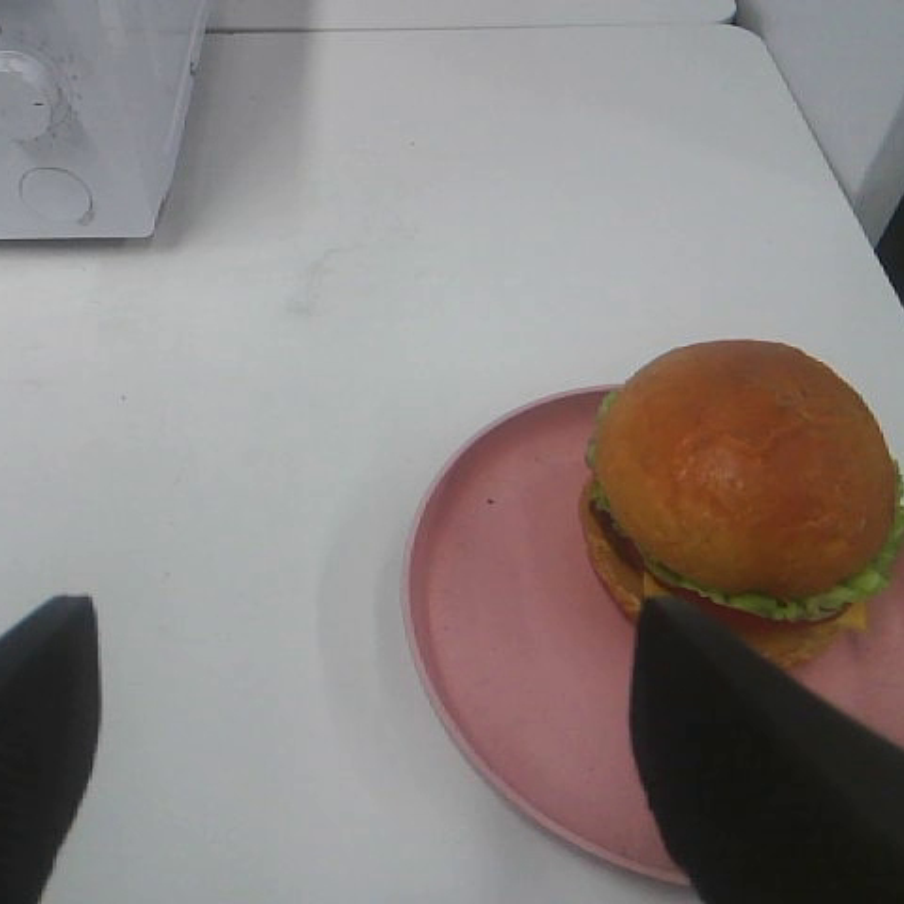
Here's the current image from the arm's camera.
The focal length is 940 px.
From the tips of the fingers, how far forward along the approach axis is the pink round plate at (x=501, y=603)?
Approximately 8.6in.
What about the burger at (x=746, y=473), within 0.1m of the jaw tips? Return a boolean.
False
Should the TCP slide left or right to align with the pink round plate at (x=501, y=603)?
Right.
